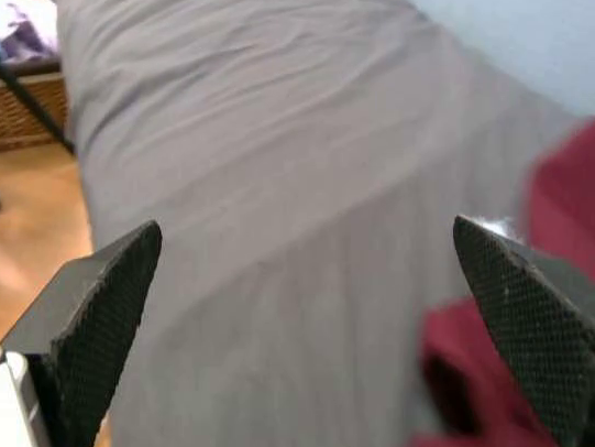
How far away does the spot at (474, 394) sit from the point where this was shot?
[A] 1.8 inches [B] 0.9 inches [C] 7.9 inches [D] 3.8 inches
C
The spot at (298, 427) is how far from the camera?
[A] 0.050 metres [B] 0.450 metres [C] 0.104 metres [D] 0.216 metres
D
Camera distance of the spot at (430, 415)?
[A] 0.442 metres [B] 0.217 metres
B
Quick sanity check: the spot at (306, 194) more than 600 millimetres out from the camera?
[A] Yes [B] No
B
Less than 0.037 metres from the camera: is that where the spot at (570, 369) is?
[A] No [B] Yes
A
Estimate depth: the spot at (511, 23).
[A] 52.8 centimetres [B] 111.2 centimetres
A
